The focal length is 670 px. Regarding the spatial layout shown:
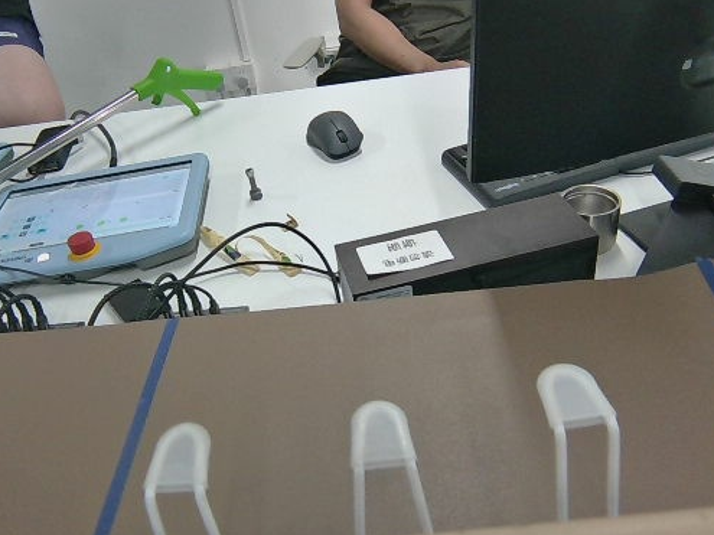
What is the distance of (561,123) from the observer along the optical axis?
0.54 metres

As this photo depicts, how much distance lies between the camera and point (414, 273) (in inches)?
23.33

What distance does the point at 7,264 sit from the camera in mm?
748

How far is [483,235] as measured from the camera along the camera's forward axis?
623 millimetres

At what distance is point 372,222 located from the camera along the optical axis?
2.567 feet

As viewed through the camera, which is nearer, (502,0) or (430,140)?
(502,0)

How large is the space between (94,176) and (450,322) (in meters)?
0.62

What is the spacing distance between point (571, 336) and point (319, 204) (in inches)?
17.10

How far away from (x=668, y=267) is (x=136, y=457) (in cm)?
46.9

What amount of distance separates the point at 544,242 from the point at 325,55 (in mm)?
1272

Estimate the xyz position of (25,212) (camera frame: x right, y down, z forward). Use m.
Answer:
(-0.432, -0.071, 0.846)

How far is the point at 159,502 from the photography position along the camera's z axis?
1.297ft

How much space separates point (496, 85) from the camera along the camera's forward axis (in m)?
0.51

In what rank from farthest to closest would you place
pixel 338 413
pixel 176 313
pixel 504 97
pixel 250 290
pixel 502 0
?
pixel 250 290, pixel 176 313, pixel 504 97, pixel 502 0, pixel 338 413

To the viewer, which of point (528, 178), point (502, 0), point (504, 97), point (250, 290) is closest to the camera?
point (502, 0)

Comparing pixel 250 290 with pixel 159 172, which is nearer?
pixel 250 290

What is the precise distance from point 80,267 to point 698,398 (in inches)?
23.91

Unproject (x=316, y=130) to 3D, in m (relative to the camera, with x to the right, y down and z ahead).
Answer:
(-0.057, -0.194, 0.939)

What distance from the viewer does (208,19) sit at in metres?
2.28

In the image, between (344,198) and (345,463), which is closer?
(345,463)

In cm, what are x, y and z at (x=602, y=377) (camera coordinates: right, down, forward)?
(15.4, 6.9, 42.9)

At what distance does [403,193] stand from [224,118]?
0.40 m

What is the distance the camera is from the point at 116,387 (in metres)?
0.47
